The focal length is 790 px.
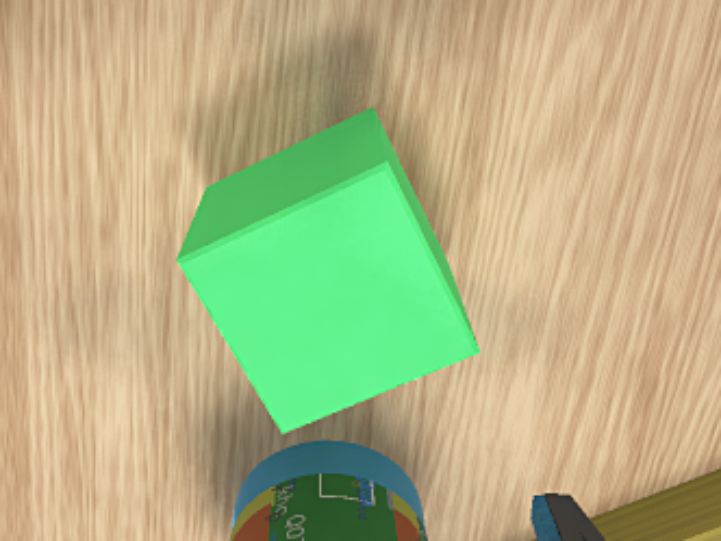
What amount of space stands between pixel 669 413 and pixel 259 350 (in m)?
0.13

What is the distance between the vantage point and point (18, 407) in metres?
0.23

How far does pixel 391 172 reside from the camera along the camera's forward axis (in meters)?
0.16

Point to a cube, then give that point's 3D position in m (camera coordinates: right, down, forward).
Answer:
(326, 274), at (-0.007, 0.001, 0.165)

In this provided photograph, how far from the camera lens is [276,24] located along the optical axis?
0.621ft

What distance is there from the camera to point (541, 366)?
0.767 ft

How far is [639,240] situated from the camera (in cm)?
21.8

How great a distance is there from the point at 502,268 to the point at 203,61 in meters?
0.10

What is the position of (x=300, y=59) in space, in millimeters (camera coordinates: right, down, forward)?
(-15, -52, 193)

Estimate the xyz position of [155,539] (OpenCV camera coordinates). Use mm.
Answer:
(-66, 85, 256)

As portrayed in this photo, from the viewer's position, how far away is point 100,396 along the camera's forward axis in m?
0.23

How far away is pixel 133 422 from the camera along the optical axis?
0.776 ft

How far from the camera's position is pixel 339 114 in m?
0.20
